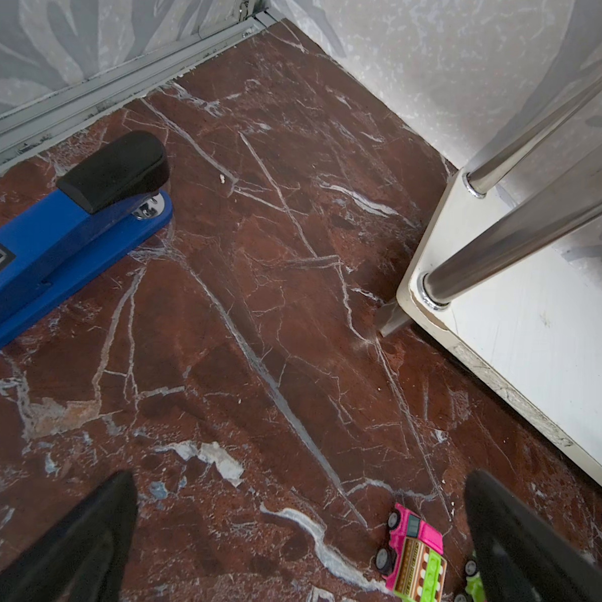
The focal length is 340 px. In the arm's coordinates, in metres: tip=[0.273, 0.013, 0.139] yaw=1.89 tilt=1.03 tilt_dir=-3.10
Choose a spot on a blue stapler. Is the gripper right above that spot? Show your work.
Blue stapler: at (26, 268)
Going straight down, the gripper lands at: (204, 498)
Gap right in the image ≈ -0.111 m
Gap up in the image ≈ 0.096 m
Image right, in the arm's axes = (cos(yaw), sin(yaw)) = (cos(1.89), sin(1.89)) = (-0.314, 0.949)
Image up, in the arm's axes = (-sin(yaw), cos(yaw)) = (-0.949, -0.314)
Move = gap right × image right + gap up × image up = -0.111 × (-0.314, 0.949) + 0.096 × (-0.949, -0.314) = (-0.056, -0.135) m
Target = tip + move = (0.273, 0.013) + (-0.056, -0.135) = (0.217, -0.122) m
Distance to move = √((-0.056)² + (-0.135)²) = 0.146 m
Lined up (within 0.02 m)? 0.146 ≥ 0.02, so no
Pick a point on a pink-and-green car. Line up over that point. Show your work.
Pink-and-green car: at (411, 563)
Going straight down, the gripper lands at: (204, 498)
Gap right in the image ≈ 0.122 m
Gap up in the image ≈ -0.033 m
Image right, in the arm's axes = (cos(yaw), sin(yaw)) = (cos(1.89), sin(1.89)) = (-0.314, 0.949)
Image up, in the arm's axes = (-sin(yaw), cos(yaw)) = (-0.949, -0.314)
Move = gap right × image right + gap up × image up = 0.122 × (-0.314, 0.949) + (-0.033) × (-0.949, -0.314) = (-0.007, 0.126) m
Target = tip + move = (0.273, 0.013) + (-0.007, 0.126) = (0.266, 0.139) m
Distance to move = √((-0.007)² + 0.126²) = 0.126 m
Lined up before moving (within 0.02 m)? 0.126 ≥ 0.02, so no
